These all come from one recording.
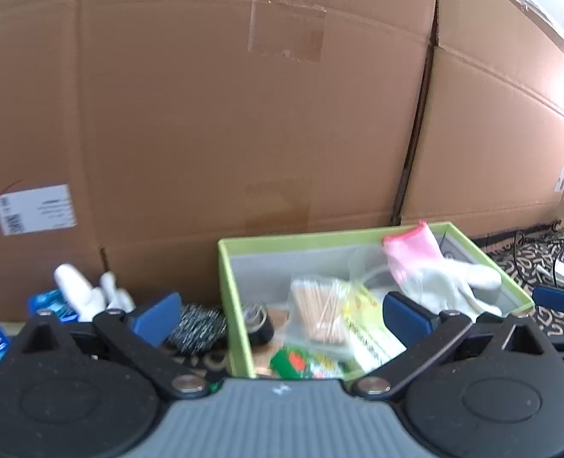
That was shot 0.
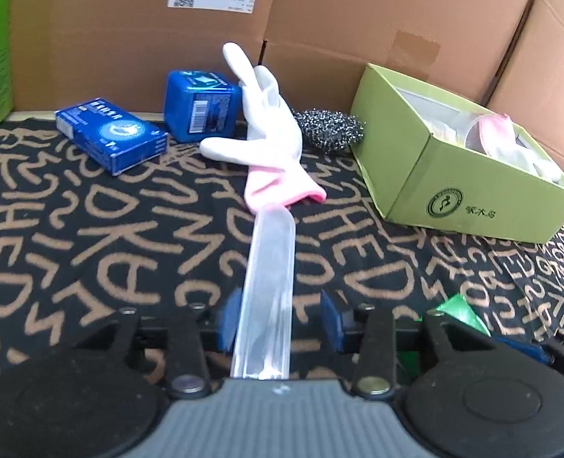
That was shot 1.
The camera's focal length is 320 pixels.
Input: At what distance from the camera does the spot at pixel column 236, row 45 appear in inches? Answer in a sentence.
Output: The spot at pixel column 236, row 45 is at a depth of 10 inches.
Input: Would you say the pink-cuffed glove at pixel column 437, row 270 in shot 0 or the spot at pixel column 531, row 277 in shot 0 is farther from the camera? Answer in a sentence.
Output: Of the pink-cuffed glove at pixel column 437, row 270 in shot 0 and the spot at pixel column 531, row 277 in shot 0, the more remote from the camera is the spot at pixel column 531, row 277 in shot 0.
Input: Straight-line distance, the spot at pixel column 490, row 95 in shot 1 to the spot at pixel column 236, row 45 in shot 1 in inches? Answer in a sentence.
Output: The estimated distance from the spot at pixel column 236, row 45 in shot 1 to the spot at pixel column 490, row 95 in shot 1 is 15 inches.
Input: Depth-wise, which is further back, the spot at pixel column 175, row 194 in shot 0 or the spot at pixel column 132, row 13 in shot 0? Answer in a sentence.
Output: Between the spot at pixel column 132, row 13 in shot 0 and the spot at pixel column 175, row 194 in shot 0, the one that lies farther from the camera is the spot at pixel column 175, row 194 in shot 0.
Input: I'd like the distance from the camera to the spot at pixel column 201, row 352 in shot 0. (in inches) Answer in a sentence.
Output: The z-distance from the camera to the spot at pixel column 201, row 352 in shot 0 is 11 inches.
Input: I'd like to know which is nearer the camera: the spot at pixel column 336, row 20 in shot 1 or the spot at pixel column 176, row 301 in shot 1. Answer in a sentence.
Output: Of the two, the spot at pixel column 336, row 20 in shot 1 and the spot at pixel column 176, row 301 in shot 1, the one nearest the camera is the spot at pixel column 176, row 301 in shot 1.
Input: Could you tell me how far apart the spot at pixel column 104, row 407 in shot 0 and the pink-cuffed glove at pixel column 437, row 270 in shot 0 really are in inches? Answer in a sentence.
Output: The distance of the spot at pixel column 104, row 407 in shot 0 from the pink-cuffed glove at pixel column 437, row 270 in shot 0 is about 13 inches.
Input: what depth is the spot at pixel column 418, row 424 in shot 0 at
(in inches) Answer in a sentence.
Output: From where the picture was taken, the spot at pixel column 418, row 424 in shot 0 is about 2 inches away.
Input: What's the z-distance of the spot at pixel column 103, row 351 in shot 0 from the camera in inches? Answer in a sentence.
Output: The scene depth at the spot at pixel column 103, row 351 in shot 0 is 3 inches.
